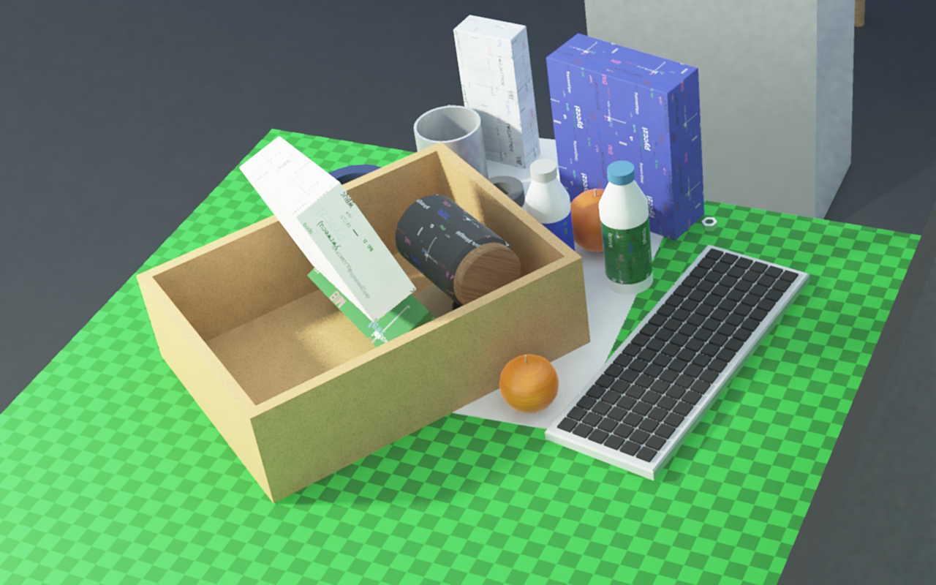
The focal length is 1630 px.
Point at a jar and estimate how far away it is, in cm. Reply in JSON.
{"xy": [455, 249], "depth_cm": 177.1}
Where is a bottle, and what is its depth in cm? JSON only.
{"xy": [625, 232], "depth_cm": 182.6}
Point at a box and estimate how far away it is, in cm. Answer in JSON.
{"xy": [328, 228], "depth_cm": 164.1}
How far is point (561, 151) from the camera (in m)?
1.994
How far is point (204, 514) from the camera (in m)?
1.690
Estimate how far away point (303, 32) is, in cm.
432.1
